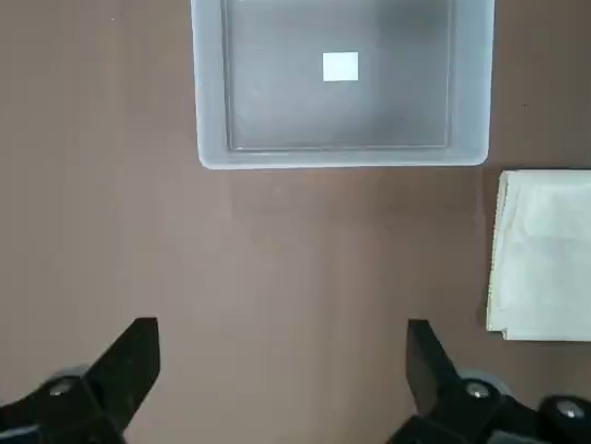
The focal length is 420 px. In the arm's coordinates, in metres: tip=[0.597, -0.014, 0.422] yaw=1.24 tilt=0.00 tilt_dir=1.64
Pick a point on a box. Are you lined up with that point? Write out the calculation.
Box: at (209, 53)
Where the gripper would land: (306, 187)
Error right in the image ~ -0.111 m
Error up in the image ~ 0.167 m
Image right, in the arm's axes = (cos(yaw), sin(yaw)) = (cos(1.24), sin(1.24)) = (0.325, 0.946)
Image up, in the arm's axes = (-sin(yaw), cos(yaw)) = (-0.946, 0.325)
Move = error right * image right + error up * image up = -0.111 * (0.325, 0.946) + 0.167 * (-0.946, 0.325) = (-0.194, -0.051) m
Goal = tip + move = (0.597, -0.014) + (-0.194, -0.051) = (0.403, -0.065) m
Distance to move = sqrt((-0.194)**2 + (-0.051)**2) = 0.201 m
Lined up (within 0.02 m)? 0.201 >= 0.02, so no
